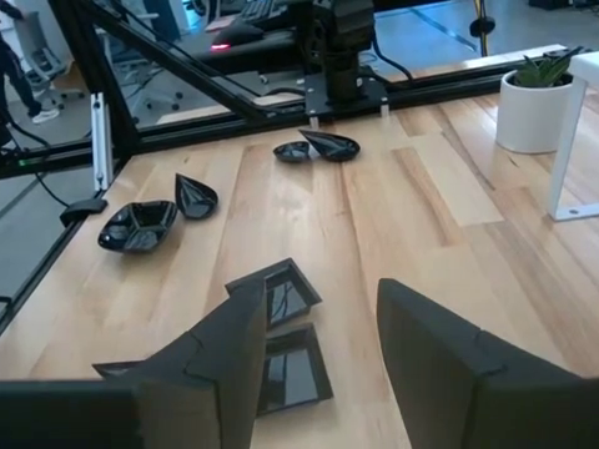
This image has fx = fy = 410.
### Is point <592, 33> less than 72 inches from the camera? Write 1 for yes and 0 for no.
0

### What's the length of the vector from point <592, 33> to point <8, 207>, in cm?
Estimated: 438.5 centimeters.

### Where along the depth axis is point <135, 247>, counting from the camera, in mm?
Around 413 millimeters.

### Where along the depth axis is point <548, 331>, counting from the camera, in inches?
Around 10.8 inches.

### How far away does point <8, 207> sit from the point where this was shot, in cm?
Around 247.1 centimeters.

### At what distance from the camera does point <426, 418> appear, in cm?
7.8 centimeters from the camera.

